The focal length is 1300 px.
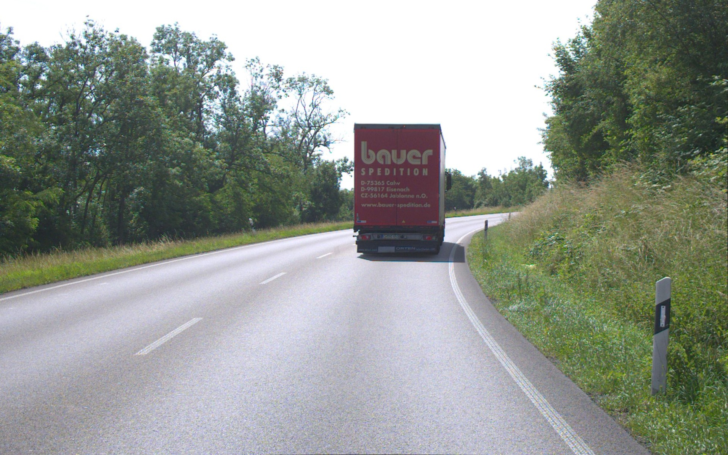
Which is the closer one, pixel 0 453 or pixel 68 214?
pixel 0 453

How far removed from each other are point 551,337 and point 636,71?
20.7m

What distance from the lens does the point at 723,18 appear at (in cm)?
2711

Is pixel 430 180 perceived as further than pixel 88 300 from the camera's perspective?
Yes

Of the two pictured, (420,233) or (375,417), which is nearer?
(375,417)

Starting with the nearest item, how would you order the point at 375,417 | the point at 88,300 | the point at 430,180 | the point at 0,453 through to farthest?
the point at 0,453, the point at 375,417, the point at 88,300, the point at 430,180

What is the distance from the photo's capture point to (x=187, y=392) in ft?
35.1

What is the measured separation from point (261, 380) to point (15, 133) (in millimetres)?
63884

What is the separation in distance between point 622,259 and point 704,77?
29.8 feet

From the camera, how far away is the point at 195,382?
37.0ft

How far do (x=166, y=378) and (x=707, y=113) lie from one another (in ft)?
53.5

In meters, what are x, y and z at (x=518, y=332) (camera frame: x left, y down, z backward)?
(-1.93, 1.34, -15.94)

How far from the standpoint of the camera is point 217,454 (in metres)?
8.00

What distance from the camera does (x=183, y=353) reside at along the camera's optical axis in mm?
13466

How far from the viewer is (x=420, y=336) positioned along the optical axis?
1531 centimetres

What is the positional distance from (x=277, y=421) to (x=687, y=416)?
117 inches

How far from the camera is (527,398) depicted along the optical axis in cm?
1047

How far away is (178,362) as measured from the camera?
12782 millimetres

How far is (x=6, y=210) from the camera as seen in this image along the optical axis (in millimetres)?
68252

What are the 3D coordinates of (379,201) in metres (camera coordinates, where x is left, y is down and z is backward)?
(-0.52, -0.62, -37.62)

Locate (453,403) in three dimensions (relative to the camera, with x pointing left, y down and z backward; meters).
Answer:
(-0.72, 1.40, -10.16)

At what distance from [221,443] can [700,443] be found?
3089 mm

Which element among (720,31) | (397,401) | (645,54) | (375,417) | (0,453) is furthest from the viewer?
(645,54)
